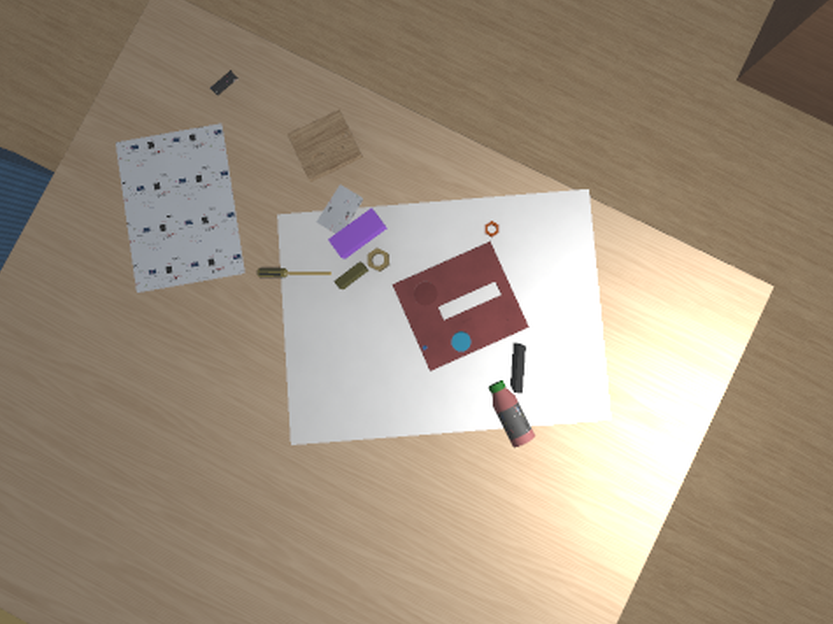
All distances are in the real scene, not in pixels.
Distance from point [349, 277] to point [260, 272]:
6.9 inches
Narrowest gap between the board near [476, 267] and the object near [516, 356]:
0.6 inches
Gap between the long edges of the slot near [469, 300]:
1.1 inches
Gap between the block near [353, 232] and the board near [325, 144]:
4.2 inches
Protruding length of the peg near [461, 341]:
2.5 inches
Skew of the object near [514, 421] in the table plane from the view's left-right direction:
64°
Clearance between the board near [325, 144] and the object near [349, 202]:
1.2 inches
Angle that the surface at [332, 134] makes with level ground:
1°
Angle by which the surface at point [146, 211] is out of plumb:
90°
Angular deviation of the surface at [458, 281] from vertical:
90°
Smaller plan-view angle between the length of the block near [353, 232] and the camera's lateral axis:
36°
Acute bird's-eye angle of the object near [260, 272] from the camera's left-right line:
1°
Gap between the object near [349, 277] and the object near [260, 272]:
0.7 inches
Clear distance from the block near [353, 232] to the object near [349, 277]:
1.1 inches
